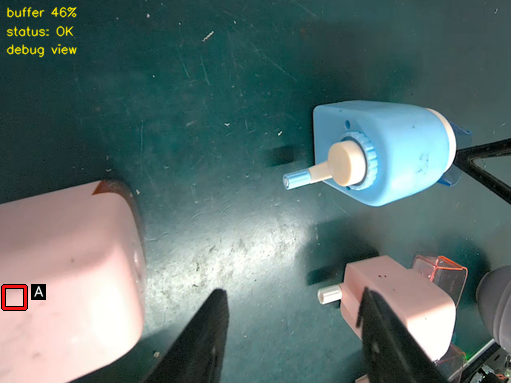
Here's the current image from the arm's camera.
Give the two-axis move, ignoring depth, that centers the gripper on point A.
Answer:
0.091 metres to the left, 0.010 metres up
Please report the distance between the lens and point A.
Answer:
~0.088 metres
